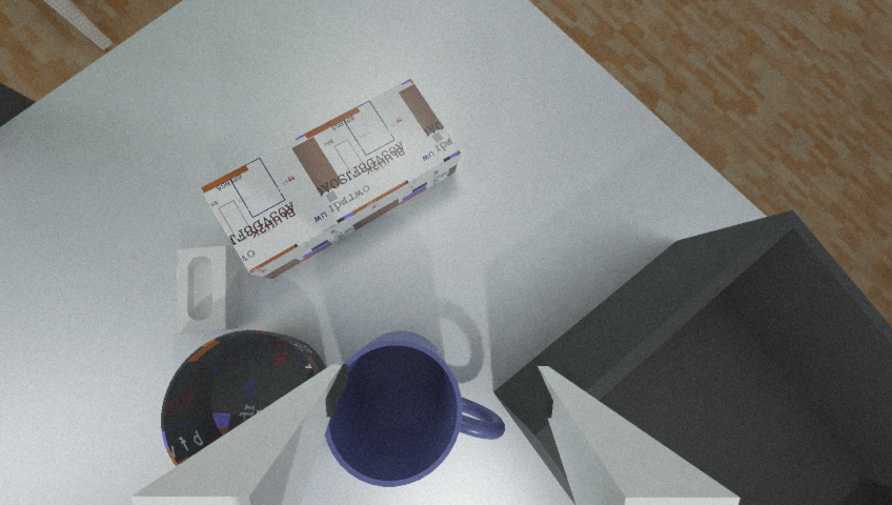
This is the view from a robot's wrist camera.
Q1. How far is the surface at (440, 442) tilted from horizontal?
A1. 90°

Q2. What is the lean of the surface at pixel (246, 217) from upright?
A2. 90°

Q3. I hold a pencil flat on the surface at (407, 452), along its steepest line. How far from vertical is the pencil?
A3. 0°

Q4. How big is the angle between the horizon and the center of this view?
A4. 79°

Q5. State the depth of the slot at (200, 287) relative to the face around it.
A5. 0.008 m

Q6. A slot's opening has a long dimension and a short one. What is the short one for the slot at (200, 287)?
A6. 0.018 m

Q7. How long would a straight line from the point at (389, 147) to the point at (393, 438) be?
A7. 0.216 m

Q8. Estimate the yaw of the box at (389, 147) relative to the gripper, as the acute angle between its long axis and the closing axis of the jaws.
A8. 33°

